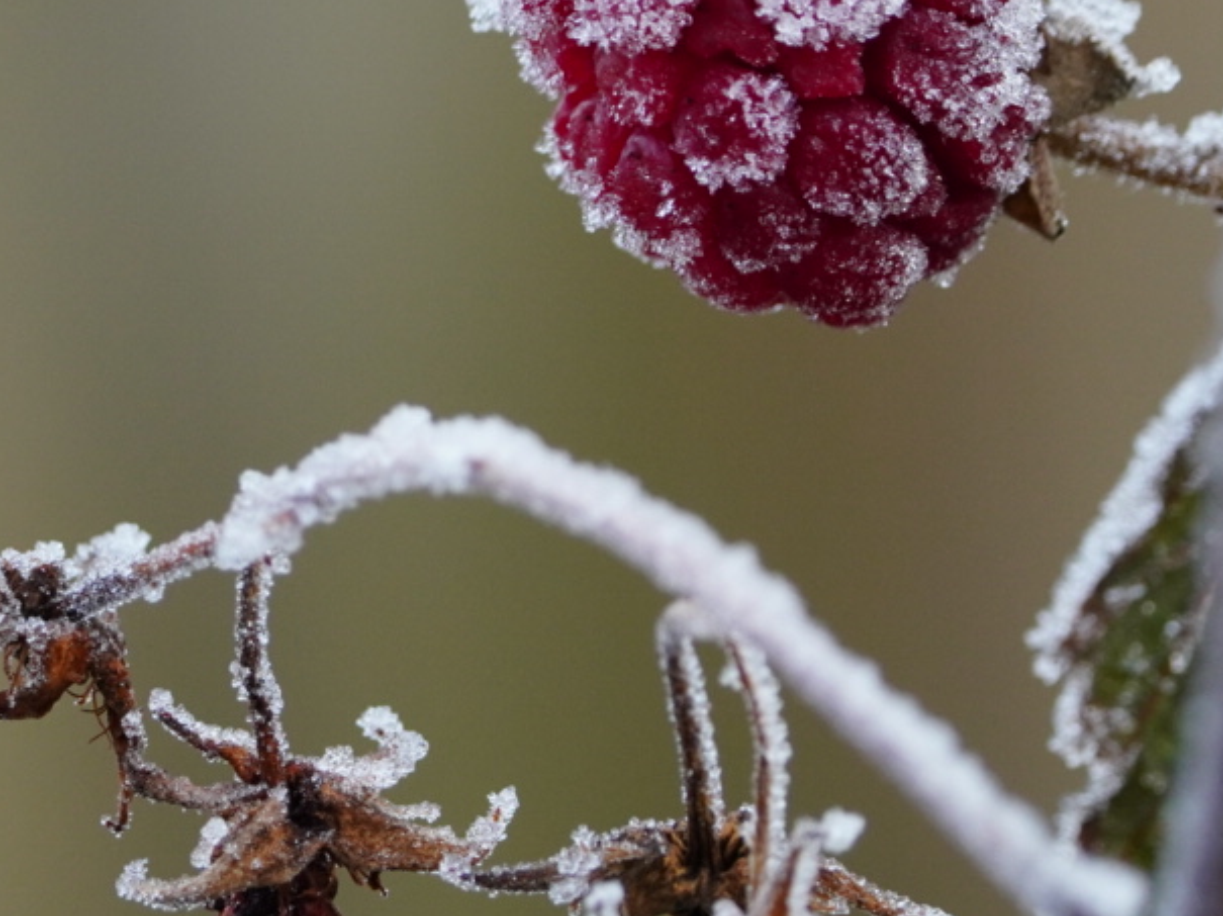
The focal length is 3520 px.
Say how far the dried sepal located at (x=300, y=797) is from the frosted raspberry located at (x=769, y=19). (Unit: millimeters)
27 mm.

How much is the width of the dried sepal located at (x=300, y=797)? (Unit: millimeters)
10 mm.

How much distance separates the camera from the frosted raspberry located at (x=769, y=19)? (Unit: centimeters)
10.4 cm.

